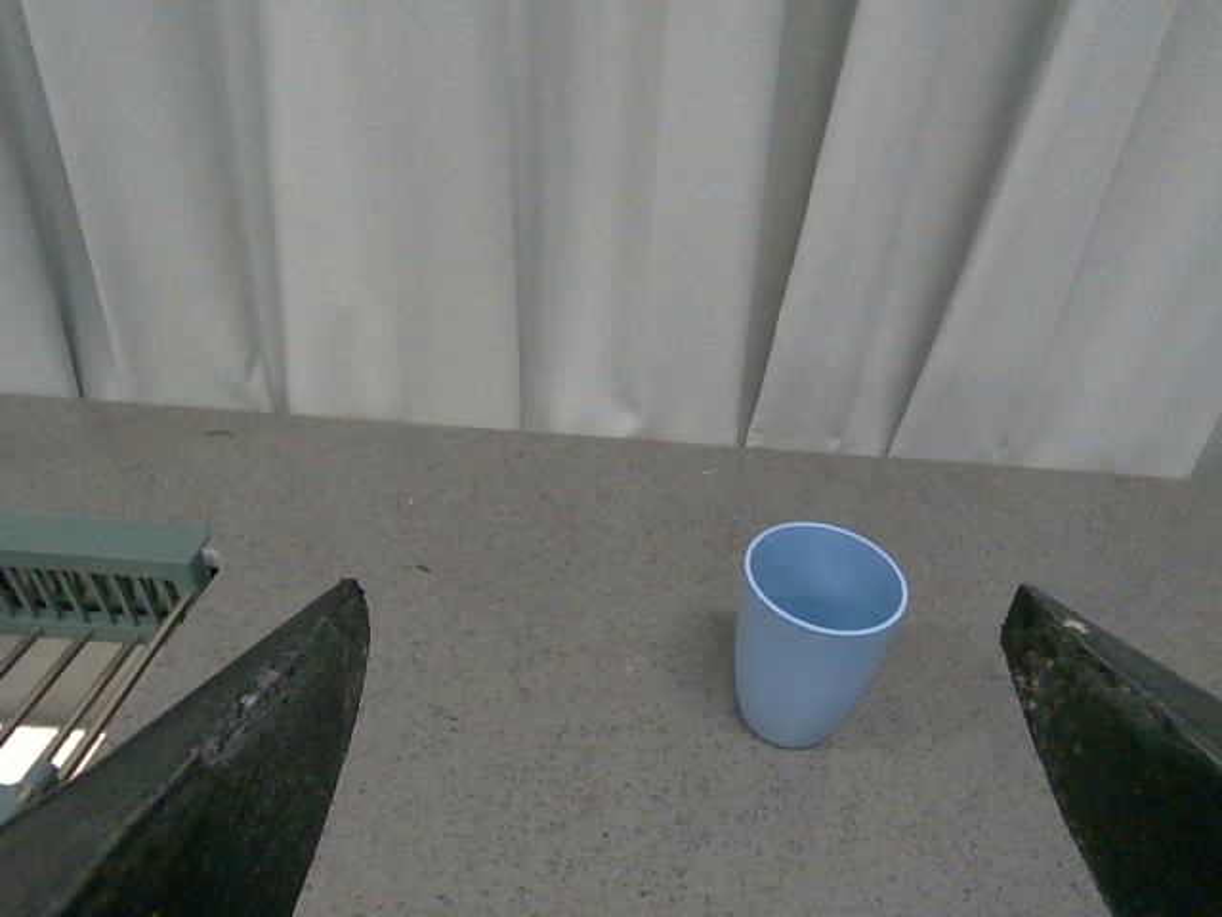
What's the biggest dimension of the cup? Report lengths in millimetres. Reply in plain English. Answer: That's around 116 mm.
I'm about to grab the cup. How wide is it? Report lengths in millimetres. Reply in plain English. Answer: Best guess: 71 mm.
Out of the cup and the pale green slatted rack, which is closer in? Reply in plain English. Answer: The cup is nearer.
